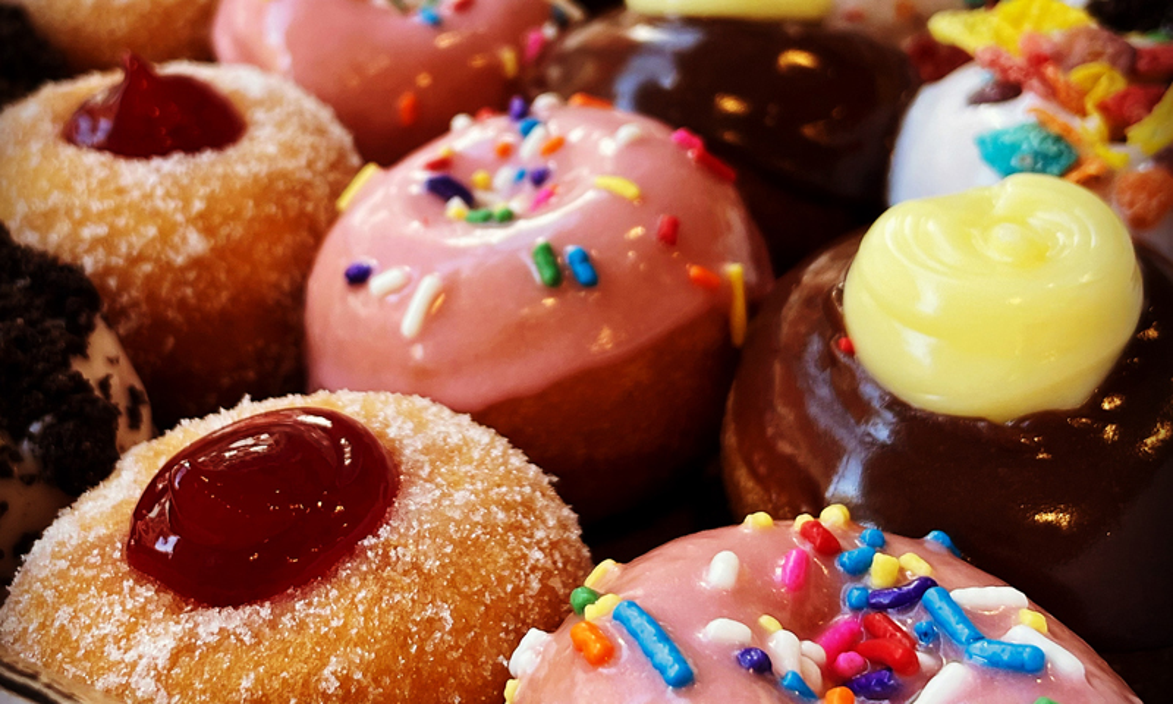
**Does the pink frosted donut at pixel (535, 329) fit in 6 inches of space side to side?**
yes

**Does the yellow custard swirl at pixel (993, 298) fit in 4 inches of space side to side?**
yes

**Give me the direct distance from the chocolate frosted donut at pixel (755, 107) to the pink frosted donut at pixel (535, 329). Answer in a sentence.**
A straight line from the chocolate frosted donut at pixel (755, 107) to the pink frosted donut at pixel (535, 329) would be 2.9 inches long.

